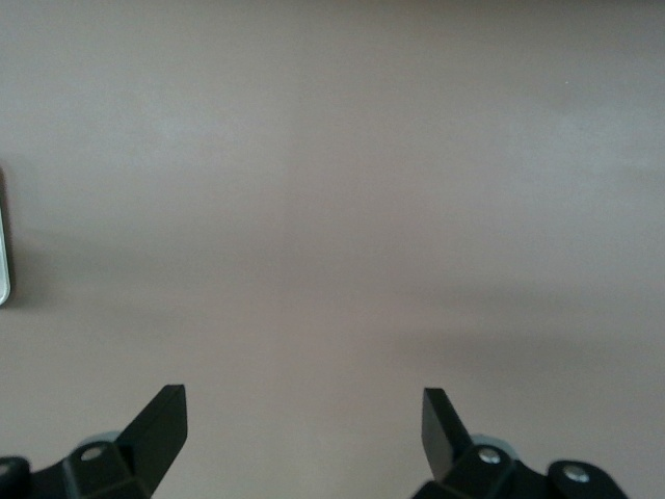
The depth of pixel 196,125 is 53.6 cm.
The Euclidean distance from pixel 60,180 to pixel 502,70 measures 61.3 cm.
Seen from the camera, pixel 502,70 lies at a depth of 51.8 cm.
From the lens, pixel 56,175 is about 55.0 cm away.
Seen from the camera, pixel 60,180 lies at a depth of 55.0 cm.
